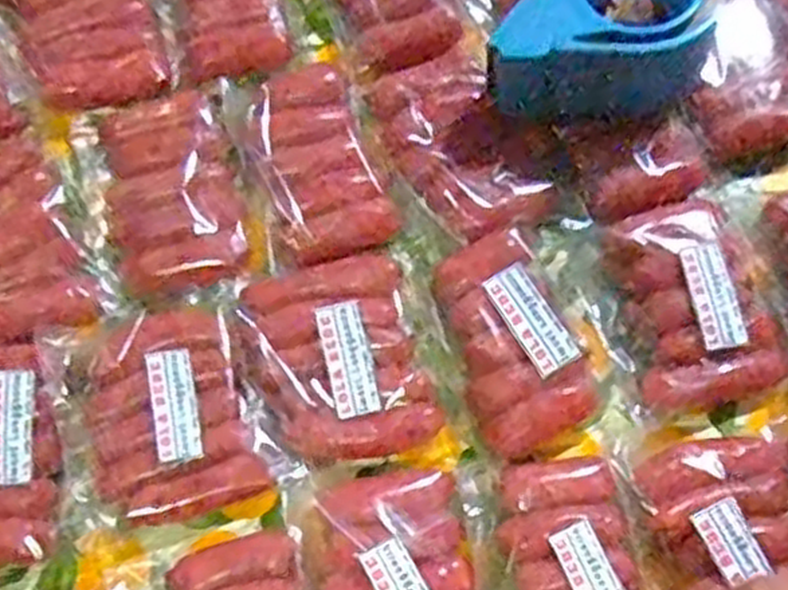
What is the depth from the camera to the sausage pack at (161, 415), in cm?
54.8
